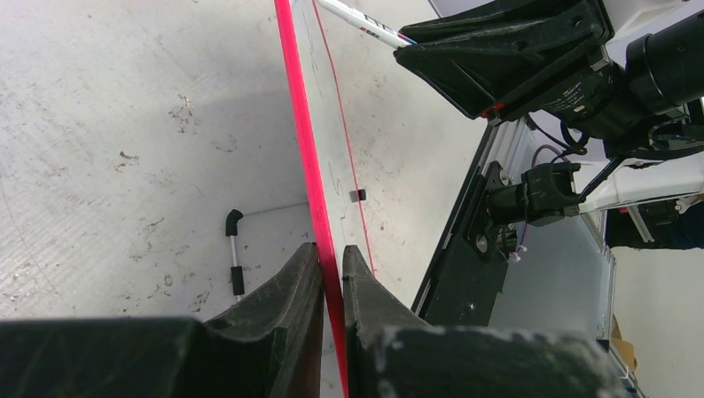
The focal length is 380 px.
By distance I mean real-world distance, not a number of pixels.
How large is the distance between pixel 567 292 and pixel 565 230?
0.479 feet

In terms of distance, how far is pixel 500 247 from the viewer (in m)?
0.663

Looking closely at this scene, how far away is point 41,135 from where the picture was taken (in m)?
0.280

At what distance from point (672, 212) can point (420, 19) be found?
4.216ft

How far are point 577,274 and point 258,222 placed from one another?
0.792 meters

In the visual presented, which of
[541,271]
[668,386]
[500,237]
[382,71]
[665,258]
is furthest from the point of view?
[665,258]

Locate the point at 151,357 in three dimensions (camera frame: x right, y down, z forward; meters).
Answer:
(-0.017, 0.013, 0.032)

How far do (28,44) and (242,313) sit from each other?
337 mm

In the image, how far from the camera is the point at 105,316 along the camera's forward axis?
281mm

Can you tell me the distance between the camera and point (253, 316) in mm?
78

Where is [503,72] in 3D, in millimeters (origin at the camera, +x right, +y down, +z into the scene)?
(107, -90, 276)

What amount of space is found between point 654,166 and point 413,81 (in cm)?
34.4

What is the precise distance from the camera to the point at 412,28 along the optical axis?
0.277 metres

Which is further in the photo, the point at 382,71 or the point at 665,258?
the point at 665,258

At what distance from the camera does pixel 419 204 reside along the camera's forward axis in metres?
0.554

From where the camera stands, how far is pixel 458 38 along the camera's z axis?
26.7cm

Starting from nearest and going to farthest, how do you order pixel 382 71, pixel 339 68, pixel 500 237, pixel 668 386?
pixel 339 68 → pixel 382 71 → pixel 500 237 → pixel 668 386

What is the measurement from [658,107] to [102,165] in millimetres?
433

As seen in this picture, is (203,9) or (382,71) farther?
(382,71)

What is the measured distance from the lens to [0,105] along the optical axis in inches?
10.58

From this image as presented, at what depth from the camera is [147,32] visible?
35.0cm

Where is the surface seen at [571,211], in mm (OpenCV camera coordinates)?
(310, 18, 543)
